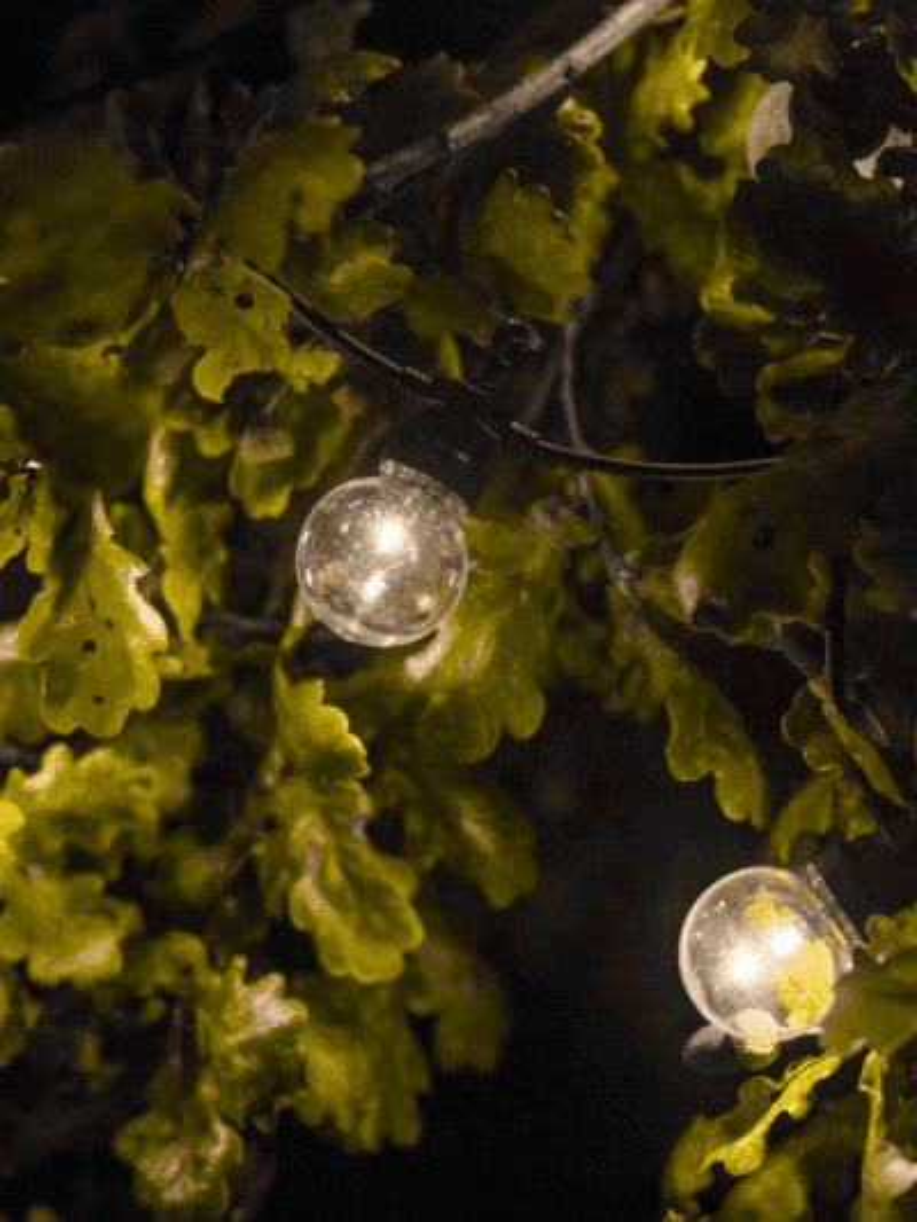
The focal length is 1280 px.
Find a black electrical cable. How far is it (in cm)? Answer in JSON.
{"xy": [498, 413], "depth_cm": 34.1}
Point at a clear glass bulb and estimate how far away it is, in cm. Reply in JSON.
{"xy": [764, 954], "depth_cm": 38.8}
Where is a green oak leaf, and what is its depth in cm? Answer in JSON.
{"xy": [475, 647], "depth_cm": 39.9}
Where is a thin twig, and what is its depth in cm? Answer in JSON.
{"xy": [578, 441], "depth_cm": 43.1}
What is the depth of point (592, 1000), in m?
0.531
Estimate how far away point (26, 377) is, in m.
0.300
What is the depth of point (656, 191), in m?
0.423
